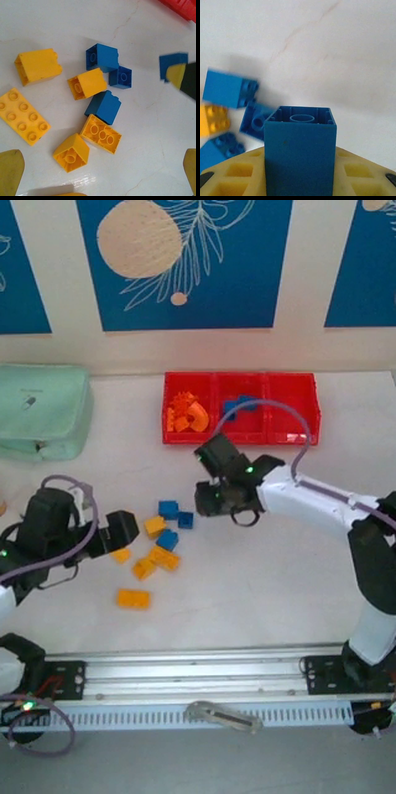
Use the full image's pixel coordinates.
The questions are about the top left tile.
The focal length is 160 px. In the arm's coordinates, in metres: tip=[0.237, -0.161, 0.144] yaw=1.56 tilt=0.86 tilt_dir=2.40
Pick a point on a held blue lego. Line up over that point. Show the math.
Held blue lego: pixel (167, 62)
Spot straight below the gripper: (40, 140)
Error right in the picture ≈ 0.154 m
Error up in the picture ≈ 0.107 m
Picture right, in the arm's axes = (cos(yaw), sin(yaw)) = (cos(1.56), sin(1.56)) = (0.011, 1.000)
Picture up, in the arm's axes = (-sin(yaw), cos(yaw)) = (-1.000, 0.011)
Move = error right × picture right + error up × picture up = 0.154 × (0.011, 1.000) + 0.107 × (-1.000, 0.011) = (-0.105, 0.155) m
Target = tip + move = (0.237, -0.161) + (-0.105, 0.155) = (0.132, -0.006) m
Length of the move = √((-0.105)² + 0.155²) = 0.187 m
Lined up already (within 0.02 m)? 0.187 ≥ 0.02, so no
